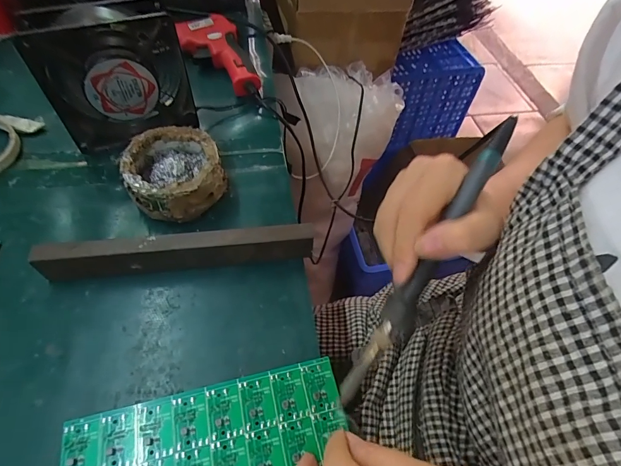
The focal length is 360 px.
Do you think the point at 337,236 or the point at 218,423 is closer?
the point at 218,423

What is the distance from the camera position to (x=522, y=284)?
0.570 feet

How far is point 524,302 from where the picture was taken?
0.170m

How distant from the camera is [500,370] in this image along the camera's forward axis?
17.7cm

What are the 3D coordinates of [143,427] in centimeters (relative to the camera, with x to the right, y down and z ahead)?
(-10.3, 12.0, 22.6)

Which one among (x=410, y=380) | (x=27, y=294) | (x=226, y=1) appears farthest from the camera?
(x=226, y=1)

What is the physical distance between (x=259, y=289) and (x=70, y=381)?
14.0 centimetres

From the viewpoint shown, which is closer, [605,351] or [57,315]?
[605,351]

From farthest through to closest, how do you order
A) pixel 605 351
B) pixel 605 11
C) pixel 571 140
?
1. pixel 605 11
2. pixel 571 140
3. pixel 605 351

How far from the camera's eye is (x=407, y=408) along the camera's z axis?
1.019 ft

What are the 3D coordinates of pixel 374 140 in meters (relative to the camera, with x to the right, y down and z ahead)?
(0.133, -0.193, 0.754)

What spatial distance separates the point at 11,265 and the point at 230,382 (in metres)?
0.207

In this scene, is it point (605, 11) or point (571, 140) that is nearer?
point (571, 140)

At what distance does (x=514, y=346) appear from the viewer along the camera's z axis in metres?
0.169

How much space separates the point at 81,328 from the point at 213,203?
142 mm

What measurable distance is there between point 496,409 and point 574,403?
1.83 inches

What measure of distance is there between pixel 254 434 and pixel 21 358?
0.564 feet

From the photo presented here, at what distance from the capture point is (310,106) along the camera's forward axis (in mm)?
690

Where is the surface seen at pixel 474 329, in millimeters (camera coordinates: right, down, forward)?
(91, 54, 203)

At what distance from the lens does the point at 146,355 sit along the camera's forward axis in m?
0.261

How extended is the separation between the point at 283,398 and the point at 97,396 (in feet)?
0.405

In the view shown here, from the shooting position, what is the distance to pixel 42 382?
0.802 feet

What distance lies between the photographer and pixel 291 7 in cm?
76.2
